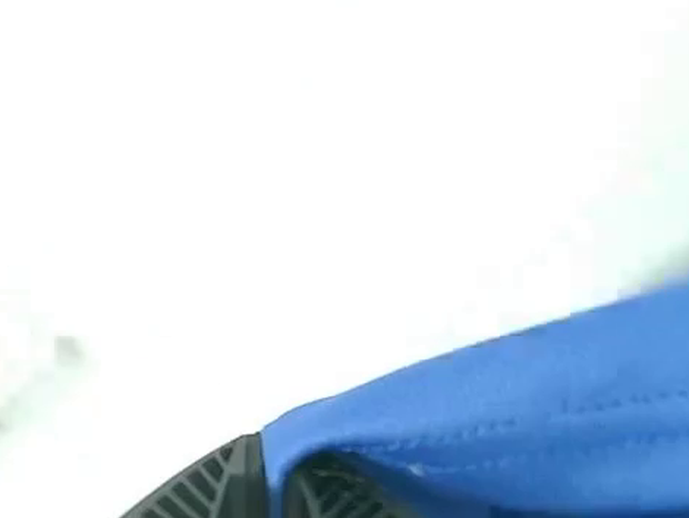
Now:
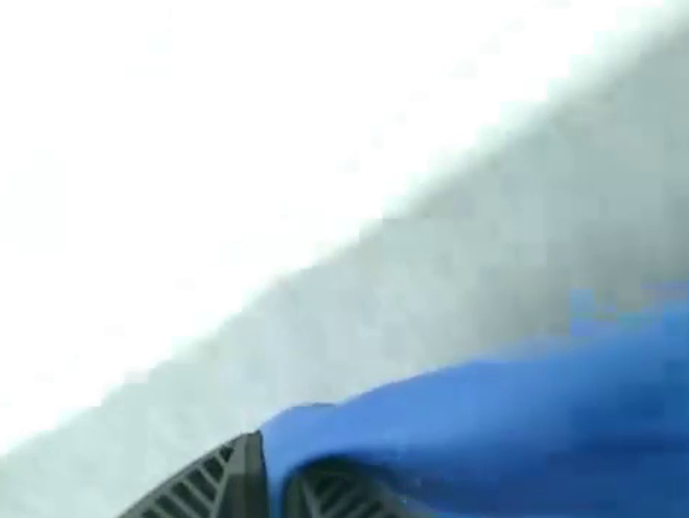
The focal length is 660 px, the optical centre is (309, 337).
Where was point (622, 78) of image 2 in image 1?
out of view
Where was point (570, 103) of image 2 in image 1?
out of view
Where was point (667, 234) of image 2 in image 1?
out of view
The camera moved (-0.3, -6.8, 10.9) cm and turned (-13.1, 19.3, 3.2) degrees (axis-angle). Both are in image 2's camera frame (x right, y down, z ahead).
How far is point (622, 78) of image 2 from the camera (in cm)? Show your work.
In image 1: out of view, so can't triangulate
Estimated depth: about 35.3 cm
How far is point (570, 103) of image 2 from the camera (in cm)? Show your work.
In image 1: out of view, so can't triangulate
Estimated depth: about 36.3 cm
